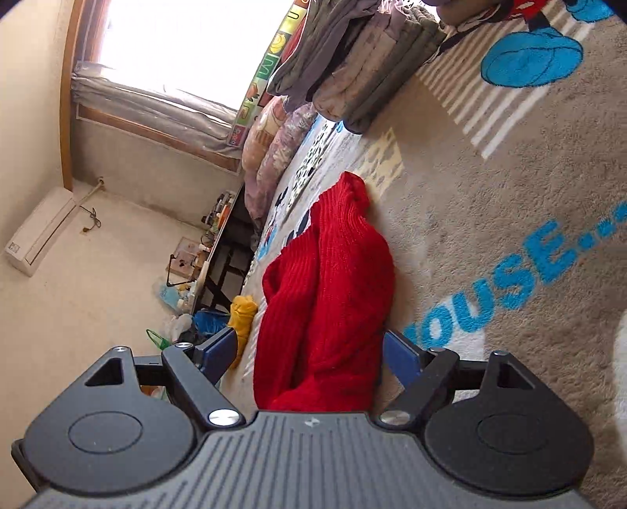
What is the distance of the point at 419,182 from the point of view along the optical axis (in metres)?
0.26

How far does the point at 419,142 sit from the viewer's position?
281 mm

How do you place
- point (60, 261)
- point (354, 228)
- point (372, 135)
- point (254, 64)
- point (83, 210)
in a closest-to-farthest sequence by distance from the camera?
point (354, 228) < point (372, 135) < point (254, 64) < point (60, 261) < point (83, 210)

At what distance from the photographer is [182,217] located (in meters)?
2.43

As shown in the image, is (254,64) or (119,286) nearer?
(254,64)

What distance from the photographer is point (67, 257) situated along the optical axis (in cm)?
173.7

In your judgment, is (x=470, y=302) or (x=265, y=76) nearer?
(x=470, y=302)

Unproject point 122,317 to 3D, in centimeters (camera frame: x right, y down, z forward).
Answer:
(-132.7, 37.8, 174.5)

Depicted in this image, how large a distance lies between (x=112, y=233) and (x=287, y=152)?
1.73m

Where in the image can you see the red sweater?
[325,297]

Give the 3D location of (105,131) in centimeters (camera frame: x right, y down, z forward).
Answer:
(-167.9, -109.4, 178.2)

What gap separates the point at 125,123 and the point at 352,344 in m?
2.38

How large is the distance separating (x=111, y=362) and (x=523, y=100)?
272 millimetres

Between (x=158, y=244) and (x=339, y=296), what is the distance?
2371 mm

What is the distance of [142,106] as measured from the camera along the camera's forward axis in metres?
1.54

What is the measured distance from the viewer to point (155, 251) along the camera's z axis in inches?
85.10

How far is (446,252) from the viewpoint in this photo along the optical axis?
0.623 feet

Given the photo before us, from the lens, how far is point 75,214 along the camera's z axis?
1.94 meters
